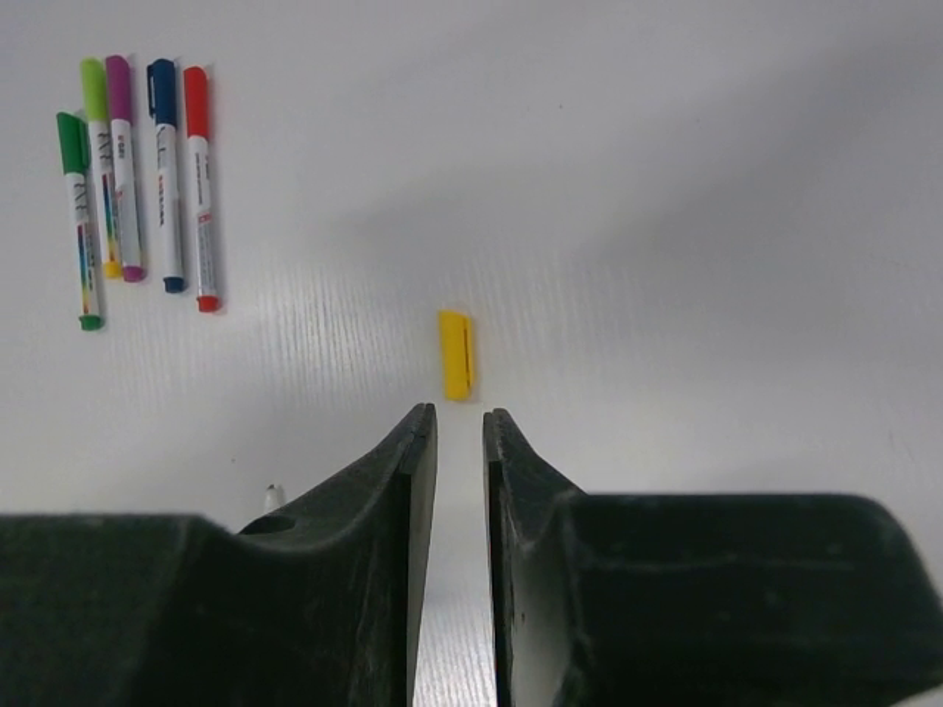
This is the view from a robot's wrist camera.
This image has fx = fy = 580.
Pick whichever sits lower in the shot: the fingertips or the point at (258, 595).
In the shot, the point at (258, 595) appears lower than the fingertips.
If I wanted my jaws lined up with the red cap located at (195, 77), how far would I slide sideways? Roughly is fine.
6 inches left or so.
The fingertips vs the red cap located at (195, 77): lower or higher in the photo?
In the photo, the fingertips appear lower than the red cap located at (195, 77).
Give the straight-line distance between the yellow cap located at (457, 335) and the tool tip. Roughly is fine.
About 5 inches.
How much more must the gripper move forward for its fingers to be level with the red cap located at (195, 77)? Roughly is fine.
Something like 10 inches.
